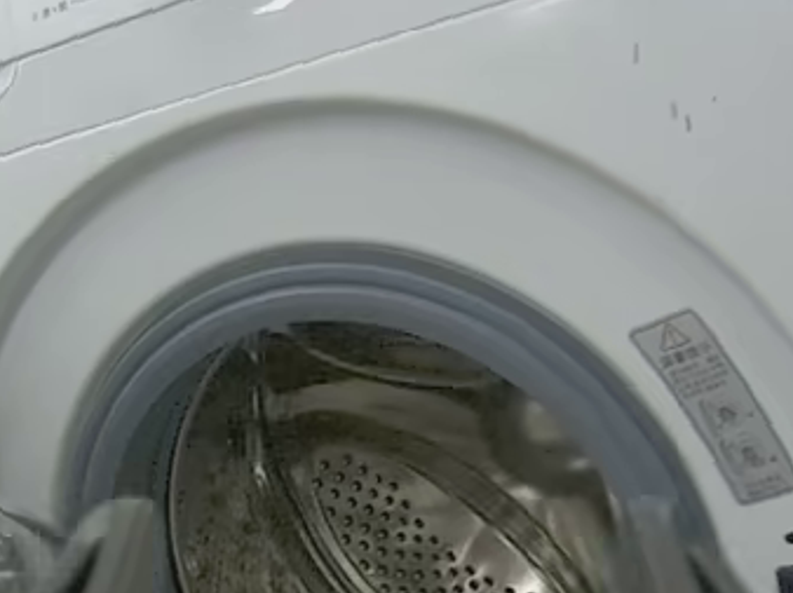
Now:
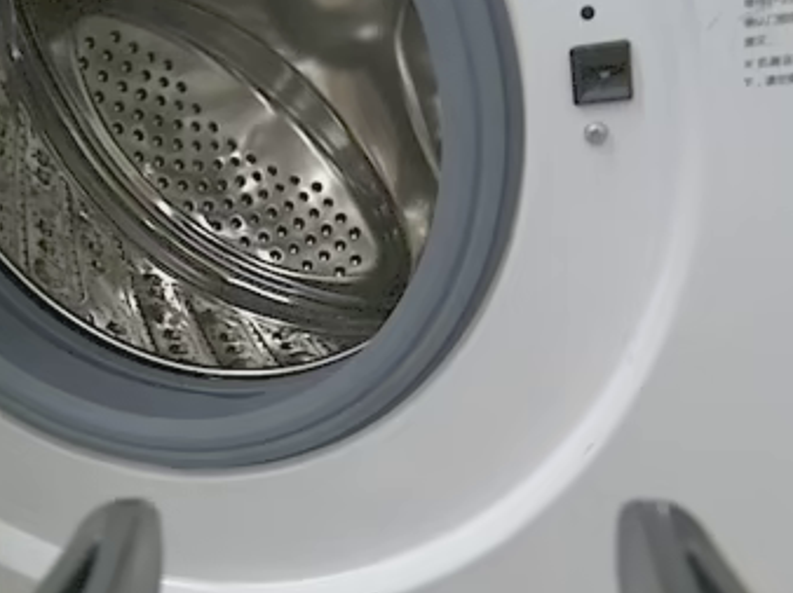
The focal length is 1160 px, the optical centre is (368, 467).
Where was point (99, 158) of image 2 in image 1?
[330, 571]
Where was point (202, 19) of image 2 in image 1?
[427, 451]
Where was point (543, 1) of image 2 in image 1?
[748, 526]
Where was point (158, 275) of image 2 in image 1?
out of view
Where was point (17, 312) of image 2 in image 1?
out of view
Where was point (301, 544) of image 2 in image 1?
out of view
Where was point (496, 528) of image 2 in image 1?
out of view
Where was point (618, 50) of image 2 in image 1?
out of view
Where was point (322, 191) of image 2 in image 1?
out of view
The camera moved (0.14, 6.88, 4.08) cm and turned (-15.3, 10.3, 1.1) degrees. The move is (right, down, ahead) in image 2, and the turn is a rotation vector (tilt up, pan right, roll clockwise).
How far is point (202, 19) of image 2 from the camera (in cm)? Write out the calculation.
In image 1: (427, 451)
Lens distortion: small
Corrected for the turn = (427, 451) rotated by (15.3, -10.3, -1.1) degrees = (211, 131)
Parallax in y = 131 - 19 = 112 px
Pixels from centre = 131 - 467 = -336 px
Depth = (focal length * move down - pixels from centre * move ahead) / parallax = (1160 * 6.88 - (-336) * 4.08) / 112 = (7980.8 - (-1370.88)) / 112 = 9351.68 / 112 = 83.5 cm
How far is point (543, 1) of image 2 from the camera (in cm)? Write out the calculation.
In image 1: (748, 526)
Lens distortion: small
Corrected for the turn = (748, 526) rotated by (15.3, -10.3, -1.1) degrees = (531, 210)
Parallax in y = 210 - 1 = 209 px
Pixels from centre = 210 - 467 = -257 px
Depth = (focal length * move down - pixels from centre * move ahead) / parallax = (1160 * 6.88 - (-257) * 4.08) / 209 = (7980.8 - (-1048.56)) / 209 = 9029.36 / 209 = 43.2 cm
